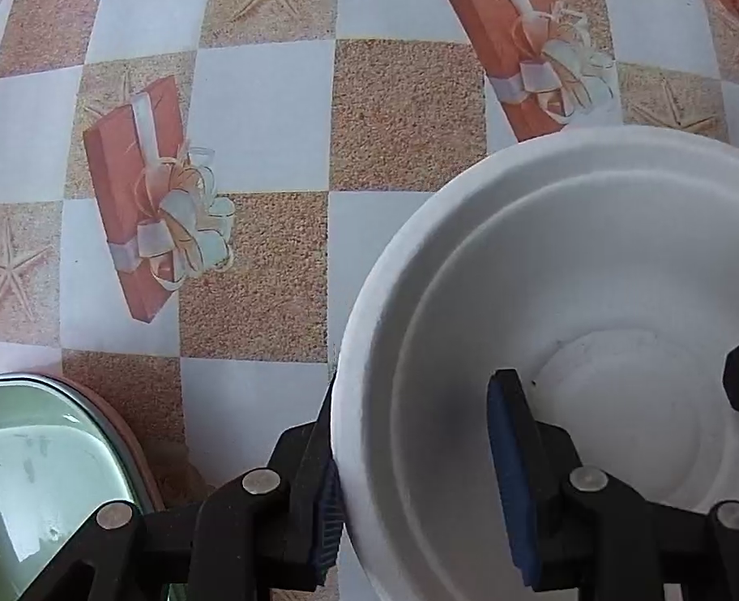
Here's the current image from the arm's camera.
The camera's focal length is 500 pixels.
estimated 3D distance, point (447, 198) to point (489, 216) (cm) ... 1.1
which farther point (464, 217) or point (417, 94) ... point (417, 94)
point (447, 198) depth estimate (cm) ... 10.4
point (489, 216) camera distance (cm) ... 10.7
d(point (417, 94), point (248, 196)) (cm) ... 7.8
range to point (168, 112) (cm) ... 18.9
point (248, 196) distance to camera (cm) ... 18.9
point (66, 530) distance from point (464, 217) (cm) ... 22.8
